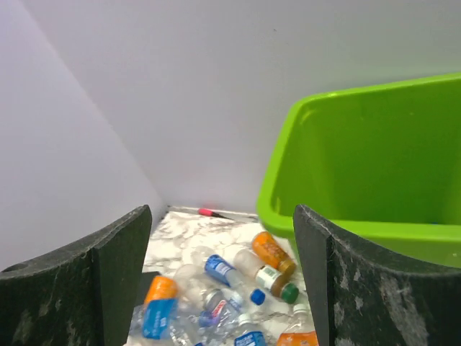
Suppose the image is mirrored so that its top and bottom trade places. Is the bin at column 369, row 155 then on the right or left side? Right.
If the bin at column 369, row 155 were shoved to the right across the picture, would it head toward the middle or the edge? The edge.
